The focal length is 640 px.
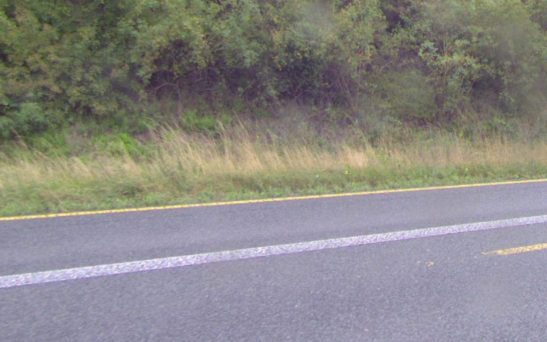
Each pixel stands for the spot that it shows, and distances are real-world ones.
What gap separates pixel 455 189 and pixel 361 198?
1.67 meters

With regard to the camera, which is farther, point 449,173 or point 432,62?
point 432,62

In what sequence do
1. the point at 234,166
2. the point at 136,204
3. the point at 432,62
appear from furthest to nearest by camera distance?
the point at 432,62 > the point at 234,166 > the point at 136,204

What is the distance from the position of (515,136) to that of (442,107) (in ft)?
6.70

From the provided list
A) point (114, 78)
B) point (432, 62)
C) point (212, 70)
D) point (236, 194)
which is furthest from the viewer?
point (432, 62)

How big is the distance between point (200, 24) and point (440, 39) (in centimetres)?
595

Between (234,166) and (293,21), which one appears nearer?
(234,166)

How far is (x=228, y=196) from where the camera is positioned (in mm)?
9249

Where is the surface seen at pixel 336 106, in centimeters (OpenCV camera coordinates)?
(141, -137, 1416)

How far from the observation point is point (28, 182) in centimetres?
884

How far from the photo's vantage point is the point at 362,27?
1398 cm

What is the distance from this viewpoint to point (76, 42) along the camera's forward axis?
457 inches

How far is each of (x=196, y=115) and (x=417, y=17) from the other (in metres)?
6.68

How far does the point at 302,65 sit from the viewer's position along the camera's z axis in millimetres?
13730

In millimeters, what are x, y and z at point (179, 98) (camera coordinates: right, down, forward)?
(-1865, -1413, 13106)

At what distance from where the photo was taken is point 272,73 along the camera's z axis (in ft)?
47.7

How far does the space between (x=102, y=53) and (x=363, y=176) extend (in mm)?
5319

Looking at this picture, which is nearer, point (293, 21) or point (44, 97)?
point (44, 97)

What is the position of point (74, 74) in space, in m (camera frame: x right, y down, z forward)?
(-3.53, -1.68, 11.81)

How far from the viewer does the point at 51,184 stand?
8.98 metres

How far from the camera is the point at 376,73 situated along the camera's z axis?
15.0m

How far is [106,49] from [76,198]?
4.32 m

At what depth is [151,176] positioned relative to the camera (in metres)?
9.56
